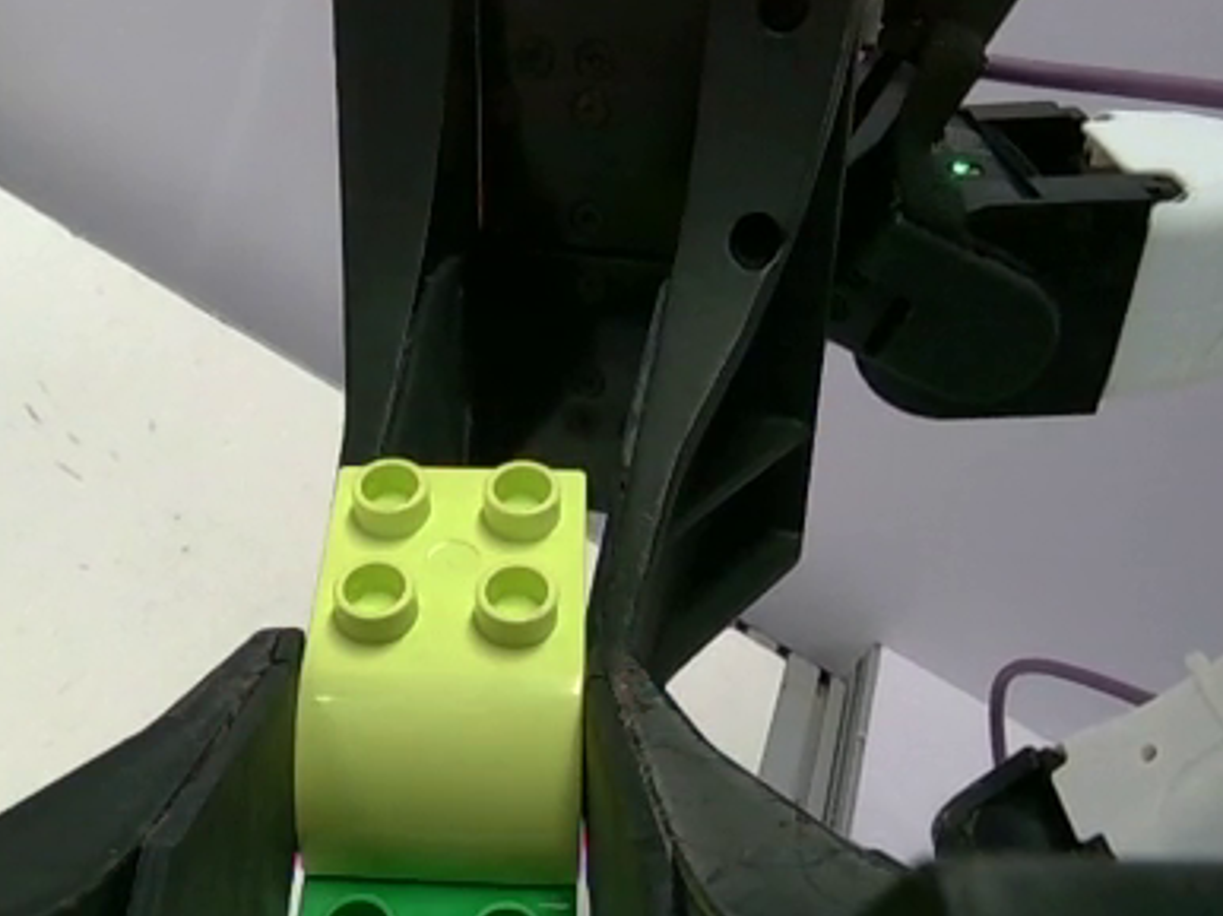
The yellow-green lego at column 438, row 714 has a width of 3.1 centimetres.
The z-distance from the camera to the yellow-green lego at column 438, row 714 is 13.4 centimetres.
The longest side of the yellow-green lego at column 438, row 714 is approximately 4.9 centimetres.
